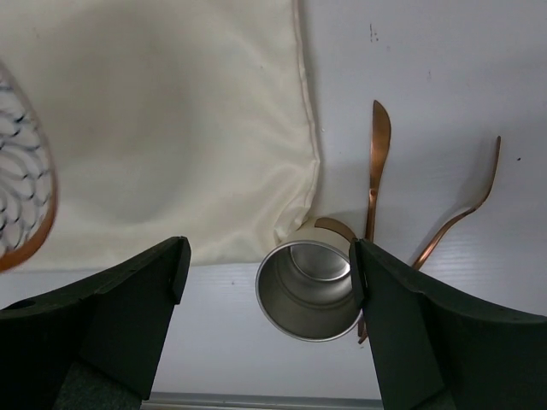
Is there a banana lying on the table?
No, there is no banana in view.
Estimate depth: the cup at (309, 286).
~29.4 cm
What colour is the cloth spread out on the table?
Cream or off-white
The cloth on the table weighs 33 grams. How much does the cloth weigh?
The cloth weighs 33 grams.
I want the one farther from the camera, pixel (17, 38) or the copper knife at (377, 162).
pixel (17, 38)
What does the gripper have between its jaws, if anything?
The gripper has a metal cup between its jaws.
